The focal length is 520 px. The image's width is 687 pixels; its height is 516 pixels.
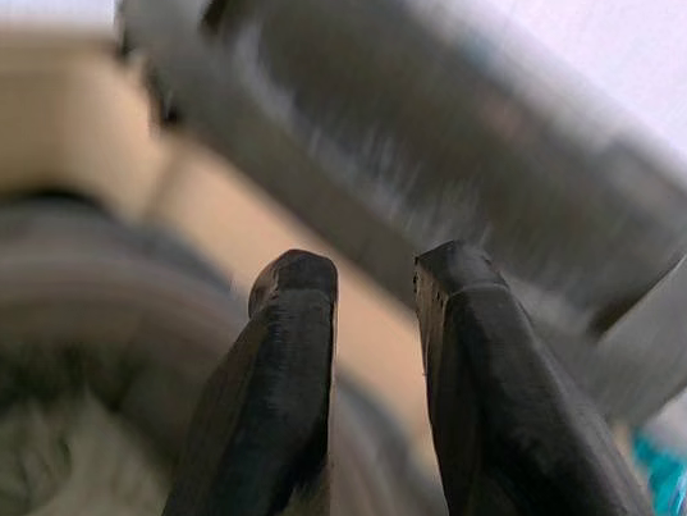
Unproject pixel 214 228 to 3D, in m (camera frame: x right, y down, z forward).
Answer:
(-0.092, -0.021, 0.369)

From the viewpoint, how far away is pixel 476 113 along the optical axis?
308mm

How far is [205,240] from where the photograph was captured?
0.375 meters

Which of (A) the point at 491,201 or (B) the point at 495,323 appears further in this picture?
(A) the point at 491,201

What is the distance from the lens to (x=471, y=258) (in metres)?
0.092

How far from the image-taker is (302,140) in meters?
0.336

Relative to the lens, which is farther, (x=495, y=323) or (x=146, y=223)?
(x=146, y=223)

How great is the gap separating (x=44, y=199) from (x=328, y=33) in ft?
0.758

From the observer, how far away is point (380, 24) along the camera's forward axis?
0.999 ft

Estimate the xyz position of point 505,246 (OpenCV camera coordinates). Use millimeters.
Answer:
(101, -7, 325)

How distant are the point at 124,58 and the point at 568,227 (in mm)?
309

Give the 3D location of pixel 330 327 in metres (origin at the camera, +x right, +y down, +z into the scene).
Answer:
(-0.002, 0.009, 0.072)

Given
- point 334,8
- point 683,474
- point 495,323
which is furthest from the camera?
point 683,474

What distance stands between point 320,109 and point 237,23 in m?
0.075

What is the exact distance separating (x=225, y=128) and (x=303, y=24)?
84 millimetres

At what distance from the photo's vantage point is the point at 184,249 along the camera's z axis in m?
0.386

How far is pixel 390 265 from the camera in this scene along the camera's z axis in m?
0.340

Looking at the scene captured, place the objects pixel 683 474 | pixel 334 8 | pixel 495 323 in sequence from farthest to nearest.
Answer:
pixel 683 474
pixel 334 8
pixel 495 323

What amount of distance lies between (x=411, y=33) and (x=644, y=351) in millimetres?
233

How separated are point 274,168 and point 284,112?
0.122 ft

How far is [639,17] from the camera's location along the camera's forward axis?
354 mm

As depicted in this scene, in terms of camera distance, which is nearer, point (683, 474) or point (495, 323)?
point (495, 323)

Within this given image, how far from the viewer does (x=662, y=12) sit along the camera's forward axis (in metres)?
0.349
